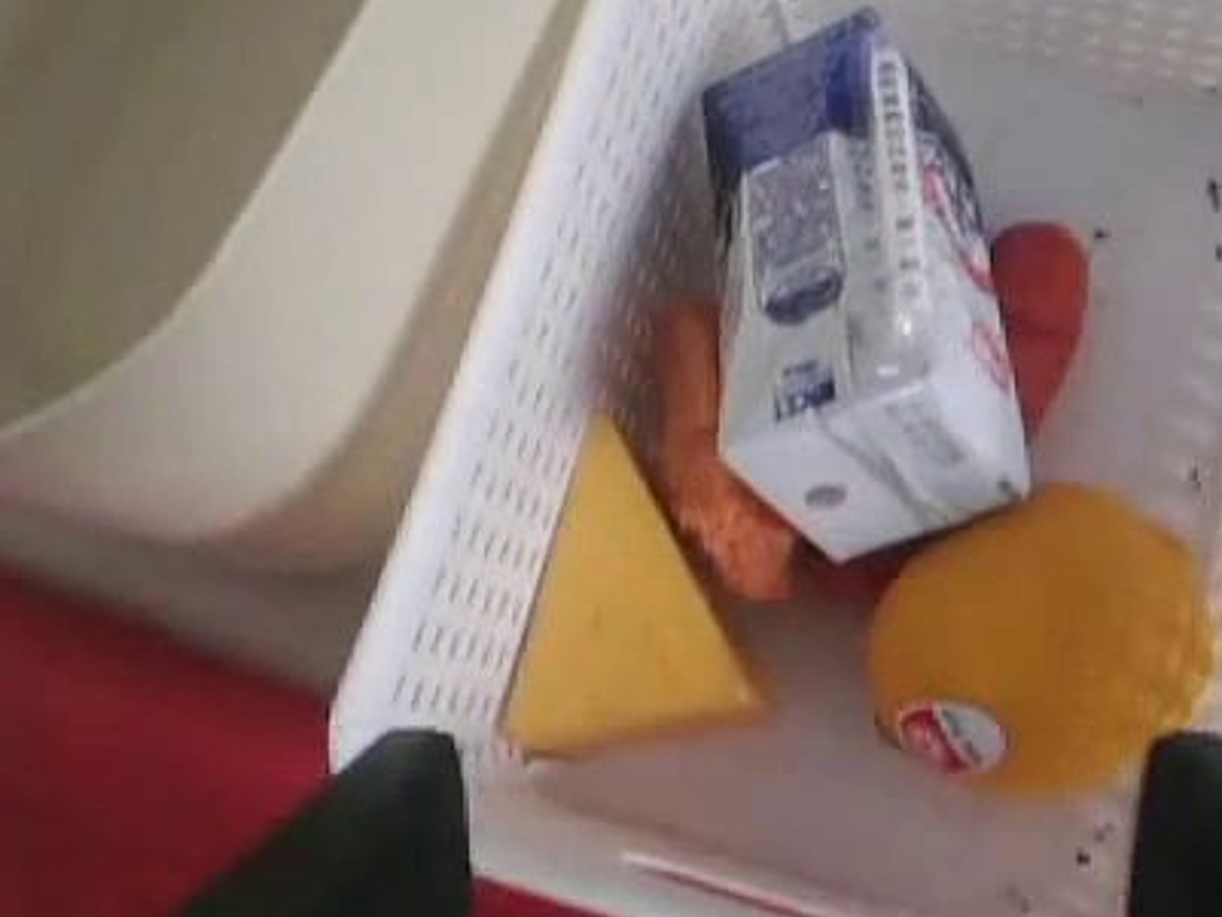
From this vantage point, how far off is the lemon located at 1040,647?
Along the camera's viewing axis, the lemon located at 1040,647 is 26.6 cm out.
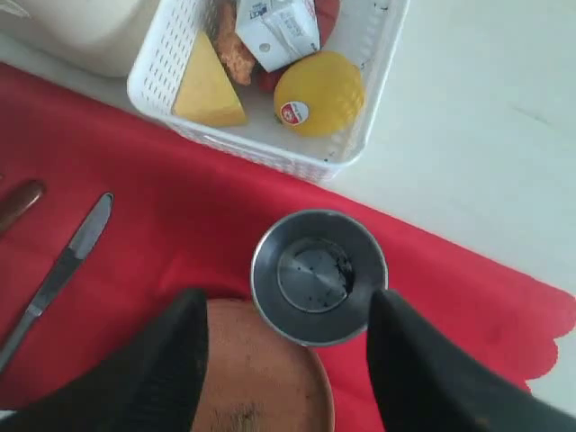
From this vantage point, how far off is the lemon located at 319,94?
Along the camera's viewing axis, the lemon located at 319,94 is 29.8 cm out.
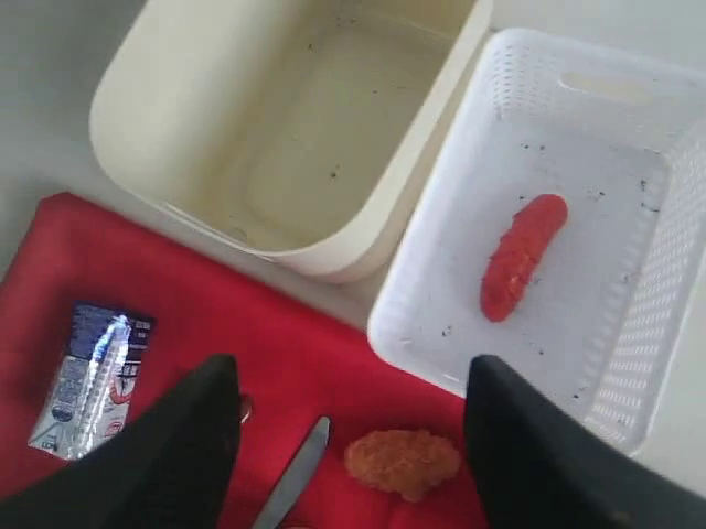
From this vantage point, how far off is the red sausage located at 519,254?
Along the camera's viewing axis, the red sausage located at 519,254 is 35.2 cm out.
